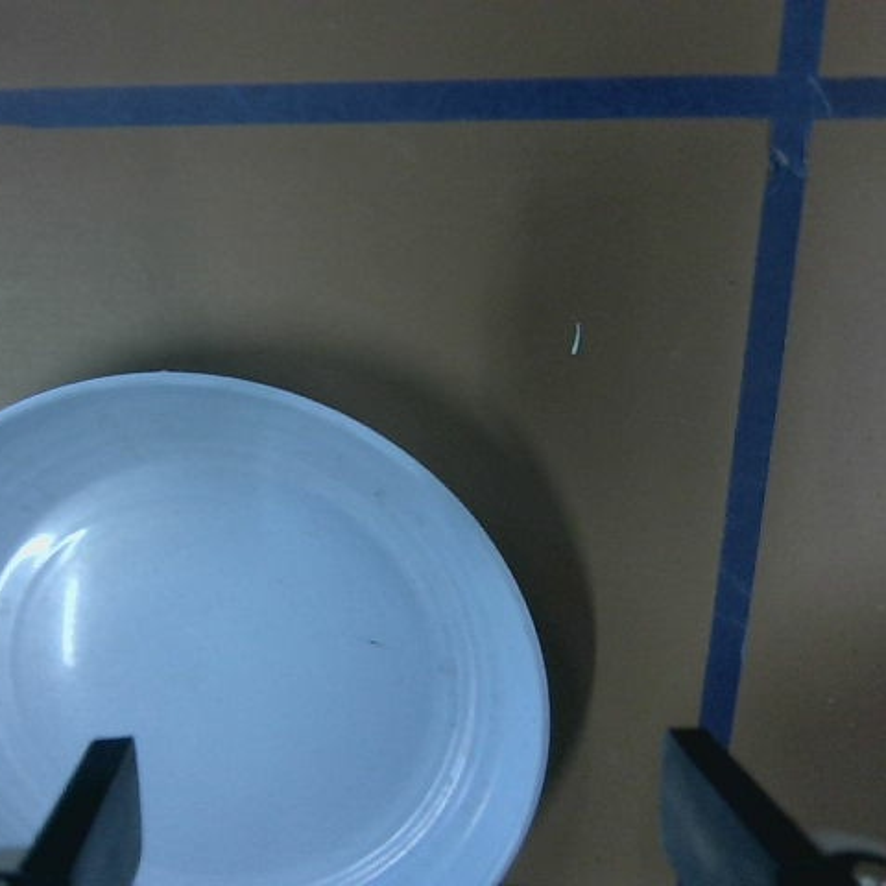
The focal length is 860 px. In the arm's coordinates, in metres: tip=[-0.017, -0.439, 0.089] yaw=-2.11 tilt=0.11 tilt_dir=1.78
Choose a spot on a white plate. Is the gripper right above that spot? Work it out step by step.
White plate: pixel (192, 563)
Where the gripper would land: (397, 586)
Offset right in the picture ~ -0.059 m
Offset up in the picture ~ 0.007 m
Picture right, in the arm's axes = (cos(yaw), sin(yaw)) = (cos(-2.11), sin(-2.11)) = (-0.513, -0.858)
Picture up, in the arm's axes = (-sin(yaw), cos(yaw)) = (0.858, -0.513)
Move = offset right * picture right + offset up * picture up = -0.059 * (-0.513, -0.858) + 0.007 * (0.858, -0.513) = (0.036, 0.047) m
New position = tip + move = (-0.017, -0.439) + (0.036, 0.047) = (0.019, -0.392) m
Distance to move = sqrt(0.036**2 + 0.047**2) = 0.059 m
Lined up (within 0.02 m)? 0.059 >= 0.02, so no
